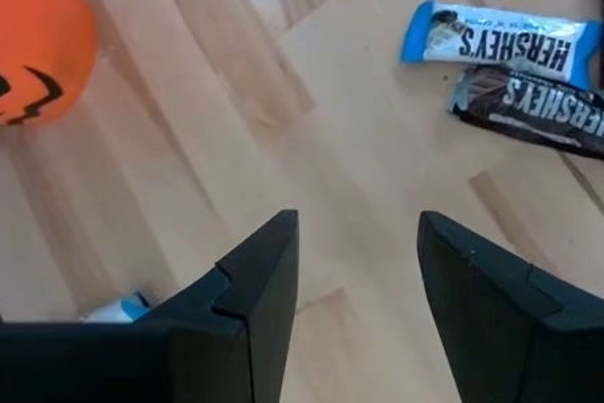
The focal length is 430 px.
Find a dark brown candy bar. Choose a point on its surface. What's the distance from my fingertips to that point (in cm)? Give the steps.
Where the fingertips would meet: at (370, 235), depth ≈ 10.9 cm
Dark brown candy bar: at (526, 106), depth ≈ 20.4 cm
Ahead = object depth − fingertip depth = 20.4 − 10.9 = 9.5 cm
Right of the fingertips ≈ 8.4 cm
Down from the fingertips ≈ -4.5 cm
Distance = √(ahead² + right² + down²) = √(9.5² + 8.4² + (-4.5)²) = 13.5 cm
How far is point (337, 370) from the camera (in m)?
0.236
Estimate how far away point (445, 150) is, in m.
0.226
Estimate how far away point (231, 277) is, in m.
0.071
